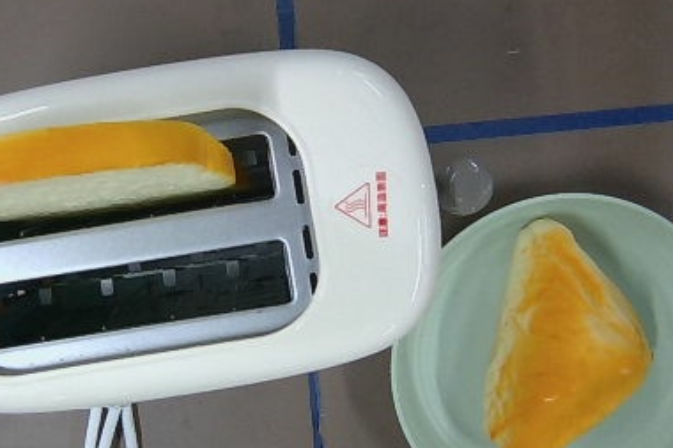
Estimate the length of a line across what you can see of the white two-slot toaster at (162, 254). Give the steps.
Physical size ≈ 12.6 cm
Endpoints: (132, 72), (185, 393)
Apparent size = √((185 − 132)² + (393 − 72)²) = 325 px
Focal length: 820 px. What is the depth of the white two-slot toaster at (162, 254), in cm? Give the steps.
Depth = focal length × physical size ÷ apparent size = 820 × 12.6 ÷ 325 = 31.8 cm
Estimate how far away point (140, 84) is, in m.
0.313
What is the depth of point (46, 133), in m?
0.246
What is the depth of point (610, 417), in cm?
49.0
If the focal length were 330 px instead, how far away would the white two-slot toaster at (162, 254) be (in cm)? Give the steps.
Depth = focal length × physical size ÷ apparent size = 330 × 12.6 ÷ 325 = 12.8 cm
